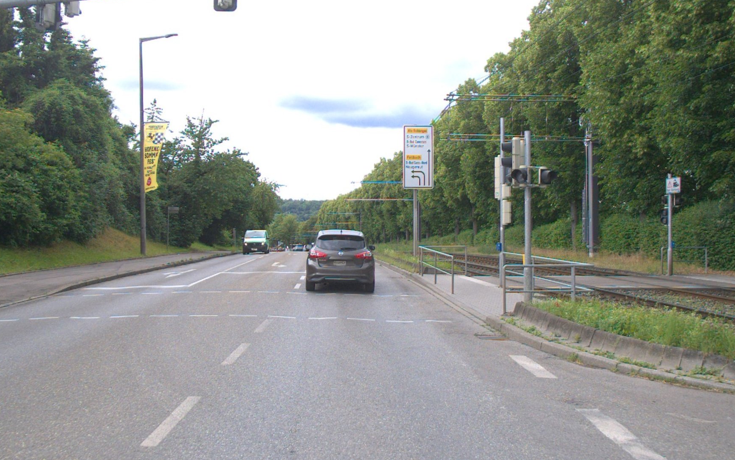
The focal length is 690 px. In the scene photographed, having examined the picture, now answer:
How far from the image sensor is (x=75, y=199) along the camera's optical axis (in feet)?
89.1

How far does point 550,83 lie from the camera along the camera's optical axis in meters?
38.7

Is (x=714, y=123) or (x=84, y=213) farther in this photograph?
(x=84, y=213)

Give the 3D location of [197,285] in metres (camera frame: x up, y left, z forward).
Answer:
(-1.43, 4.54, 18.30)

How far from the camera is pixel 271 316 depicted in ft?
40.2

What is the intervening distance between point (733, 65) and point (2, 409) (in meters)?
22.7

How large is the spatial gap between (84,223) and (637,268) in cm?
2366

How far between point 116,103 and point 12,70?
925 centimetres

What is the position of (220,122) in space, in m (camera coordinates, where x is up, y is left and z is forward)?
(7.61, 10.97, 51.12)

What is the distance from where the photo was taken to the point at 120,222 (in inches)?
1590

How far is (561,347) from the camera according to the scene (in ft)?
30.7

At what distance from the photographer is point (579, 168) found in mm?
37807

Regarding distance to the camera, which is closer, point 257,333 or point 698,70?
point 257,333

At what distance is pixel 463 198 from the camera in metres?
61.4

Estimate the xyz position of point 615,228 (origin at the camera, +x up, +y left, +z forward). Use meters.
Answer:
(0.08, -11.95, 33.08)

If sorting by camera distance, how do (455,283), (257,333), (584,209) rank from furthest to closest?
(584,209) → (455,283) → (257,333)

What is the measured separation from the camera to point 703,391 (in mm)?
7078

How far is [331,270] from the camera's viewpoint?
650 inches

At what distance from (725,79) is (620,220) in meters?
11.4

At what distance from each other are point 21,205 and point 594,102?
75.9ft

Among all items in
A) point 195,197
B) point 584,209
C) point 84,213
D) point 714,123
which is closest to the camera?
point 714,123

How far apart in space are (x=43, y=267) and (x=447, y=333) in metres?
16.5

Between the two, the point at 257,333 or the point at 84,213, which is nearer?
the point at 257,333
